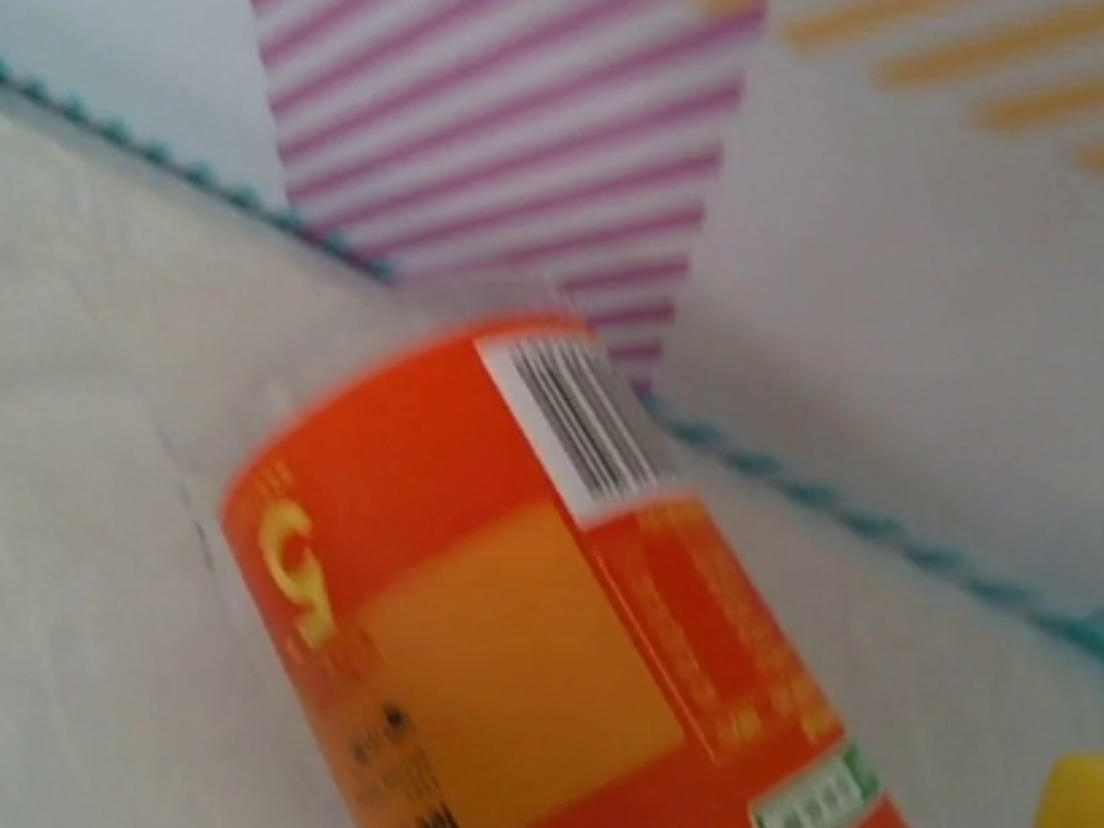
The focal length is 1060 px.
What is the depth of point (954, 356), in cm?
15.5
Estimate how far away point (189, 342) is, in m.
0.199
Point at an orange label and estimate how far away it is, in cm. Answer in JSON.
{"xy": [621, 813], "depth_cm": 10.4}
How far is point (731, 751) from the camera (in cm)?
10.8
